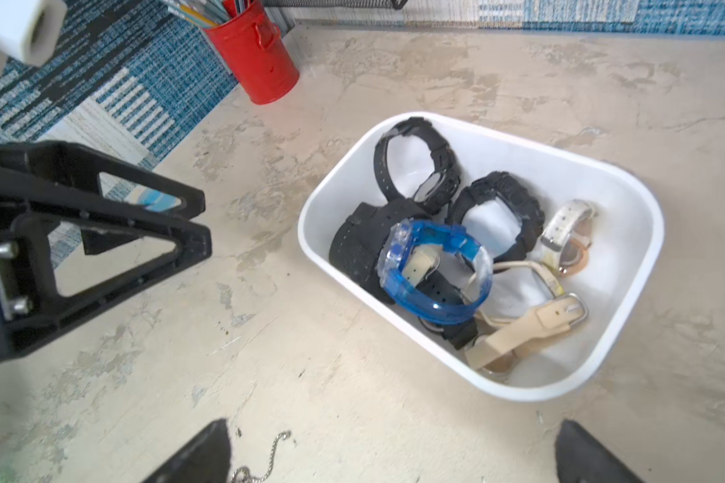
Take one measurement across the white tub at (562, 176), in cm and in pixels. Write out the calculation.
Physical size ~ 25.4 cm
Edge pixels: (353, 147), (622, 326)
Size in pixels = sqrt((622 - 353)**2 + (326 - 147)**2) = 323 px
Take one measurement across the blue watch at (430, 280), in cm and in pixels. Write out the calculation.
Physical size ~ 6.9 cm
Edge pixels: (415, 315), (456, 224)
Size in pixels = sqrt((456 - 415)**2 + (315 - 224)**2) = 100 px
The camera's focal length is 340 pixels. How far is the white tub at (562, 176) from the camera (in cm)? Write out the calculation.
Distance from the camera = focal length * physical size / size in pixels = 340 * 25.4 / 323 = 26.7 cm
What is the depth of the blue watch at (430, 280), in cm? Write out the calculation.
Distance from the camera = focal length * physical size / size in pixels = 340 * 6.9 / 100 = 23.5 cm
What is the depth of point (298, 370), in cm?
29.9
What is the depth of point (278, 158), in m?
0.468
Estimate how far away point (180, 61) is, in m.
0.615
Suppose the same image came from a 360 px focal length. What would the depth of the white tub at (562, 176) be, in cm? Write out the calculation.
Distance from the camera = focal length * physical size / size in pixels = 360 * 25.4 / 323 = 28.3 cm
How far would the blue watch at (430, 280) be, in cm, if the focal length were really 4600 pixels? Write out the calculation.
Distance from the camera = focal length * physical size / size in pixels = 4600 * 6.9 / 100 = 317.4 cm
